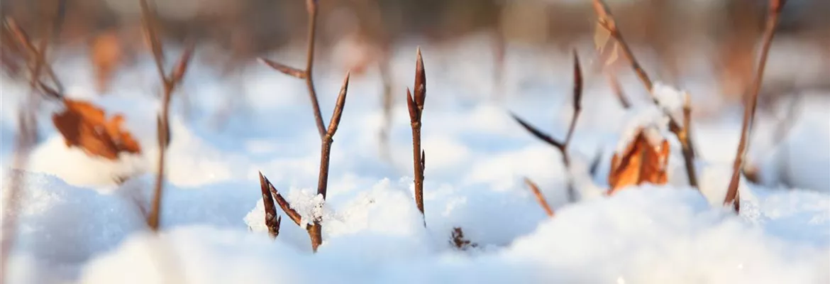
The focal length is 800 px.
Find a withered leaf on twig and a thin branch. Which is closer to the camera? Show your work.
Withered leaf on twig: pixel (93, 130), depth ≈ 35.7 cm
Thin branch: pixel (416, 128), depth ≈ 24.4 cm
Depths: 24.4 < 35.7
Answer: thin branch
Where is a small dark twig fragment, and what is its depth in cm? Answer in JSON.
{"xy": [570, 127], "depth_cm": 33.5}
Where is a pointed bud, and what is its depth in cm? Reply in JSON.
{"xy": [420, 82], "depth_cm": 24.2}
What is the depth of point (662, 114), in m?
0.318
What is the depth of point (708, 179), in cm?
34.7
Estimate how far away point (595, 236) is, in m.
0.233
